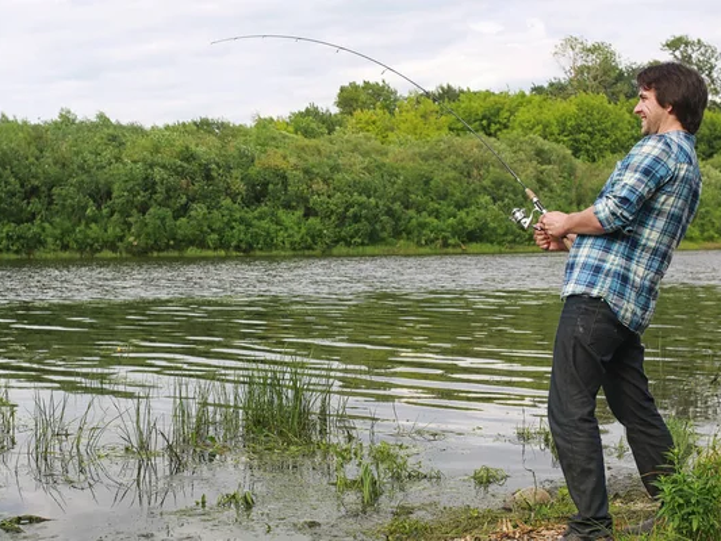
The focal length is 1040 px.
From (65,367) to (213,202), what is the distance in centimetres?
4664

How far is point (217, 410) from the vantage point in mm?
9154

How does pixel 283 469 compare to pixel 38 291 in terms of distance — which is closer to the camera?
pixel 283 469

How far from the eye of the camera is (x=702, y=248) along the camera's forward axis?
235ft

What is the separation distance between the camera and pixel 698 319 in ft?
67.5

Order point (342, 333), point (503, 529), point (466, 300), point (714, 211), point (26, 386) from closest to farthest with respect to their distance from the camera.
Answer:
1. point (503, 529)
2. point (26, 386)
3. point (342, 333)
4. point (466, 300)
5. point (714, 211)

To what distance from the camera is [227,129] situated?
236 feet

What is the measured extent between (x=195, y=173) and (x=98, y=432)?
170ft

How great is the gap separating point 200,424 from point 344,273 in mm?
29811

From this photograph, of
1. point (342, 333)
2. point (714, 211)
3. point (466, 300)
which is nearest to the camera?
point (342, 333)

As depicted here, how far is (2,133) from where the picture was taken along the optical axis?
2409 inches

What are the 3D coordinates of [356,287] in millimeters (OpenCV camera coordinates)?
(-119, 496, 30547)

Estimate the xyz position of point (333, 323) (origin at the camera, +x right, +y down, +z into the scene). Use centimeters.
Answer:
(-51, 100, 1948)

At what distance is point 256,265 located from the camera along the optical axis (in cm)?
4480

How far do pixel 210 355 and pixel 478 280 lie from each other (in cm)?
2100

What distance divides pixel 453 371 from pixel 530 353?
7.27 ft

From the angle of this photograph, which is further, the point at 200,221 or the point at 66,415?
the point at 200,221

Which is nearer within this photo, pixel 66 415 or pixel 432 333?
pixel 66 415

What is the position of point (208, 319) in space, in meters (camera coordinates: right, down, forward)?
(-2.93, 0.96, 20.13)

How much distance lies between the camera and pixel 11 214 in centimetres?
5506

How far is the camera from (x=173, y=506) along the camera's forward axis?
21.6ft

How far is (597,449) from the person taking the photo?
499cm

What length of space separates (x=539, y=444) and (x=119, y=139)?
5872 cm
